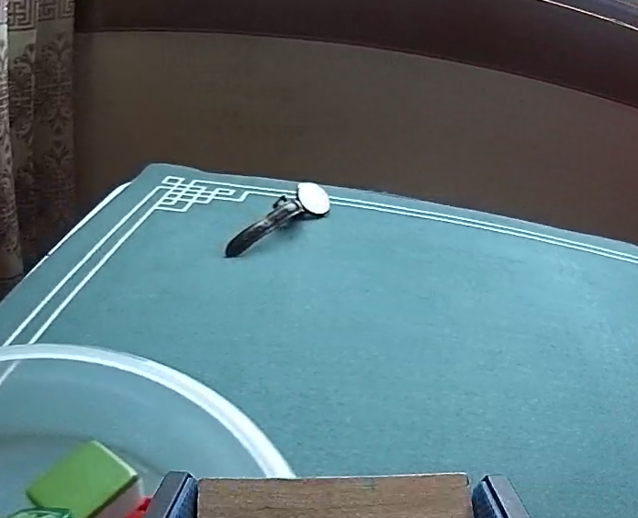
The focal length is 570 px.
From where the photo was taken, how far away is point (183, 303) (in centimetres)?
33.9

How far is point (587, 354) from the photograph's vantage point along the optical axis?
33.6cm

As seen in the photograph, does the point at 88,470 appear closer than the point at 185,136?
Yes

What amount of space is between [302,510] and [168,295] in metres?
0.259

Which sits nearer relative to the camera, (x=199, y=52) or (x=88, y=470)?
(x=88, y=470)

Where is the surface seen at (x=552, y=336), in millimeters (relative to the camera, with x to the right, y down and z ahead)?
(155, 49, 349)

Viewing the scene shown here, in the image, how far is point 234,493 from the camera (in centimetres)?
10.8

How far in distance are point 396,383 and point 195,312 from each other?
0.416ft

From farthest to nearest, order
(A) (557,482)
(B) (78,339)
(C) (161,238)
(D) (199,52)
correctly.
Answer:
(D) (199,52) → (C) (161,238) → (B) (78,339) → (A) (557,482)

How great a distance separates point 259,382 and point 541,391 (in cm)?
15.9

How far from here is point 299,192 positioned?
0.468 metres

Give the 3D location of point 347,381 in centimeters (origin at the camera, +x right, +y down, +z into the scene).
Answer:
(1.5, 6.4, 29.0)

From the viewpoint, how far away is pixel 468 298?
1.243 ft

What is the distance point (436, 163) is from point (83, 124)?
1.677 feet

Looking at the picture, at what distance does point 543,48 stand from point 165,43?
19.91 inches

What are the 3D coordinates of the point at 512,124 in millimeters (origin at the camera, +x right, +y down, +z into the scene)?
(259, -188, 720)

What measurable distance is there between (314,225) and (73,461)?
0.295m

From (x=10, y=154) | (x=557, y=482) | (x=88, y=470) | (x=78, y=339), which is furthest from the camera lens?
(x=10, y=154)

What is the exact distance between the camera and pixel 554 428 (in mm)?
271

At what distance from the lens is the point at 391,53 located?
70.1 centimetres

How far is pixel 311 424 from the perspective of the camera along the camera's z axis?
25.9 cm

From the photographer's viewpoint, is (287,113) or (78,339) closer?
(78,339)

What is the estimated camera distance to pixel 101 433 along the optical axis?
23.4 cm
